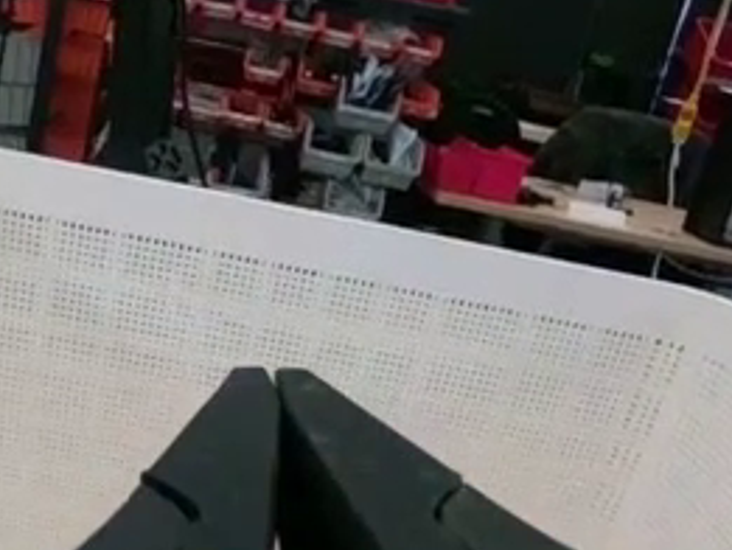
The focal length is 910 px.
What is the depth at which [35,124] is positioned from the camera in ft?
7.85

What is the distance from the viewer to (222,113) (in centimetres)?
215.9

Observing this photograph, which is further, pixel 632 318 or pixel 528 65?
pixel 528 65

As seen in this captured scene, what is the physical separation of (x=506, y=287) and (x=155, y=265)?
0.514 feet

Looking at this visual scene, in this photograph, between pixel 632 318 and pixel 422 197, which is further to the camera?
pixel 422 197

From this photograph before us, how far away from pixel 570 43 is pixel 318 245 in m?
4.15

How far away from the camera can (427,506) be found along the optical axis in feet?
0.23

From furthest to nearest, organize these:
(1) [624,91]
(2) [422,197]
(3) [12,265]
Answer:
(1) [624,91] > (2) [422,197] > (3) [12,265]

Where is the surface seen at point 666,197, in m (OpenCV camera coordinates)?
(0.821, -0.221, 2.780)

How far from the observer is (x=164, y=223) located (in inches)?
15.57

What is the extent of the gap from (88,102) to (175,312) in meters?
2.11

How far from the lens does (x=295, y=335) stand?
413 mm

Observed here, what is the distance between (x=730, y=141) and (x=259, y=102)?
46.59 inches

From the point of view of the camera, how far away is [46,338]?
0.39 meters

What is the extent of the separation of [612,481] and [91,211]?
0.27 metres

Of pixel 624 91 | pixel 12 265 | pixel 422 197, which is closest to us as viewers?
pixel 12 265

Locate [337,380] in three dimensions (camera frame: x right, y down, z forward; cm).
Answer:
(-1.5, 4.8, 41.9)

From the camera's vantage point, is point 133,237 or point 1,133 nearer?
point 133,237

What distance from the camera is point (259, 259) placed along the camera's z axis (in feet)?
1.33

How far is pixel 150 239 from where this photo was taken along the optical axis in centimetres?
39.5

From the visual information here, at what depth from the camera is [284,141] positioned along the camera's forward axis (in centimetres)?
220.5

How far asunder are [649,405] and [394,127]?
180.3 cm

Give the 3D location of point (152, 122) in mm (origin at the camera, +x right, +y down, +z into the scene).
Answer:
(-165, -118, 679)
